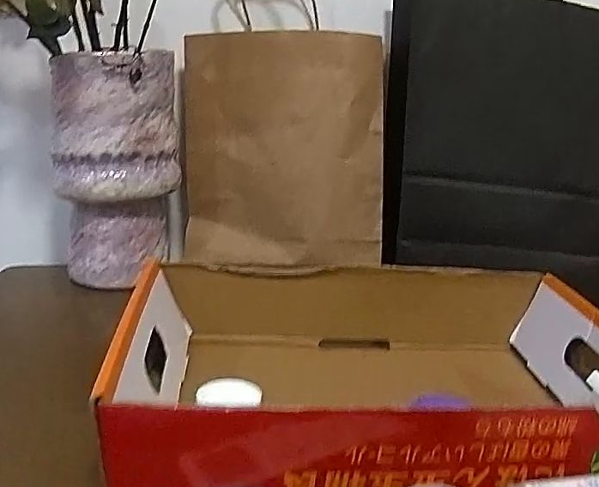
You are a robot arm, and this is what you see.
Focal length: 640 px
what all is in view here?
An open cardboard box with a white and a purple item in it, a vase with stems, a brown paper bag and a large black item, on a dark table.
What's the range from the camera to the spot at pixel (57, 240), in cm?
72.9 cm
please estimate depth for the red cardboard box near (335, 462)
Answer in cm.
29.0 cm
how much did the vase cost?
Can't tell from a photo.
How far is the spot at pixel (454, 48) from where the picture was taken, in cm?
58.8 cm
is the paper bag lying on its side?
No, it's upright.
